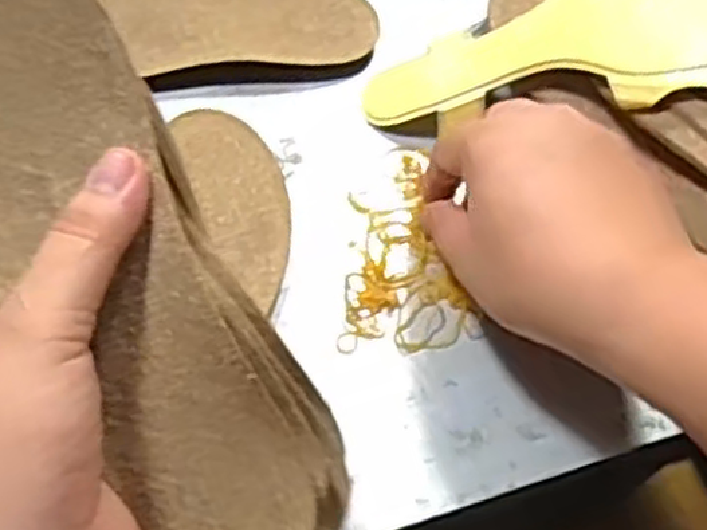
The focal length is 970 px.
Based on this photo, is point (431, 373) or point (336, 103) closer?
point (431, 373)

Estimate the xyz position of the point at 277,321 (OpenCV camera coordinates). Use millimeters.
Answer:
(-40, 29, 499)

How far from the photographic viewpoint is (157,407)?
322 millimetres

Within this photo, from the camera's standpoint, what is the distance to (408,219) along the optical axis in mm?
532

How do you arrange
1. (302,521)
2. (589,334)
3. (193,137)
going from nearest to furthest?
(302,521) < (589,334) < (193,137)

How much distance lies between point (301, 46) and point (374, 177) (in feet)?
0.32

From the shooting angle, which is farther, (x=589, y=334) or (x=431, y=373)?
(x=431, y=373)

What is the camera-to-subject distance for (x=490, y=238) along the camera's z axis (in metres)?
0.43

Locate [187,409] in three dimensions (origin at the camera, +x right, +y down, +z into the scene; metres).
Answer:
(-0.056, 0.048, 0.322)

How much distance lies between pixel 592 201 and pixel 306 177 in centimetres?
18.5

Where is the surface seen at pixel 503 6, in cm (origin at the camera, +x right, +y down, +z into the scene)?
(8.5, -14.8, 56.2)

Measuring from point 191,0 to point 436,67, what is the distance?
0.498ft

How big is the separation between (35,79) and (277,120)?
250 millimetres

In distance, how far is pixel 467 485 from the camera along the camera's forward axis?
0.47 meters

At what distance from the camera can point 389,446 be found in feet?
1.56

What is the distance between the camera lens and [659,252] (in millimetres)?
401

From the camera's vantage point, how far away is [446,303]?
1.666 ft

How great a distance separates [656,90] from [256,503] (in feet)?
0.91

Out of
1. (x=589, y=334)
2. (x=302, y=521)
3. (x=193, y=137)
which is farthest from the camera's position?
(x=193, y=137)

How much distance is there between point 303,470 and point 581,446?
20.2 centimetres

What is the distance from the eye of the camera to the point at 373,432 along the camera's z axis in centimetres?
47.7

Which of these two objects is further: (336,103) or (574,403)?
(336,103)

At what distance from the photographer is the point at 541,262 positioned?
0.41m
